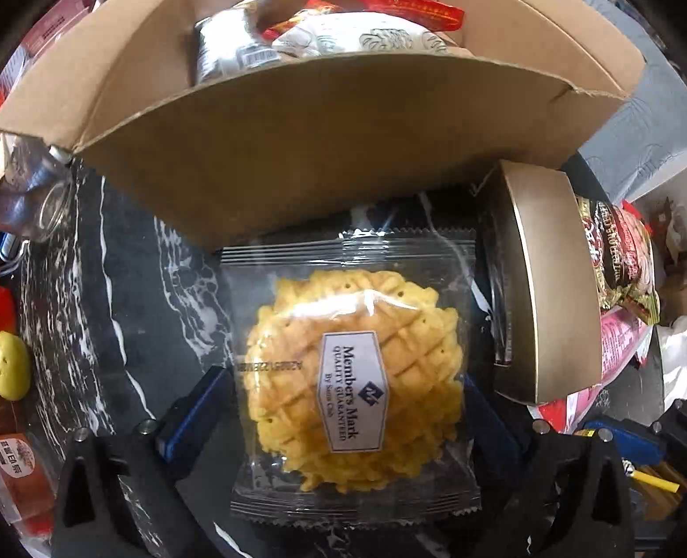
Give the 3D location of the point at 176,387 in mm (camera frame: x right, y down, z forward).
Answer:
(-83, 53, 107)

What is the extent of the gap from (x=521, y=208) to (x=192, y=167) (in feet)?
0.376

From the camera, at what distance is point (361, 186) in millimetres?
104

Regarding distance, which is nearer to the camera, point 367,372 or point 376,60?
point 376,60

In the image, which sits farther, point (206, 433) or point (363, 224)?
point (363, 224)

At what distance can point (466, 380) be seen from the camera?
0.094m

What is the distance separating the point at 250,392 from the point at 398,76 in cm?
10.8

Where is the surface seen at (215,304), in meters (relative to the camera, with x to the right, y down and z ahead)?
(-0.060, 0.011, 0.116)

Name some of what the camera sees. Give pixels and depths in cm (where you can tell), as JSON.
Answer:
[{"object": "clear-wrapped yellow waffle cookie", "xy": [354, 380]}, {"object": "lemon", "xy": [7, 366]}, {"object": "open cardboard box", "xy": [325, 147], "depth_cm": 7.2}]

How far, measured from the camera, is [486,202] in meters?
0.114

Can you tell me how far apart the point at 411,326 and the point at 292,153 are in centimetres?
6.7

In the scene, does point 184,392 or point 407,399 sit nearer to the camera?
point 407,399

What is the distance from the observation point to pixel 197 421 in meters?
0.069

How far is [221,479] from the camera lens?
9.7 centimetres

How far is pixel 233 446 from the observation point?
0.101m

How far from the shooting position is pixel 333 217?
125mm

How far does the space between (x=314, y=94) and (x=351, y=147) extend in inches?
1.05

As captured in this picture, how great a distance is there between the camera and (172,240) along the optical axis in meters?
0.123
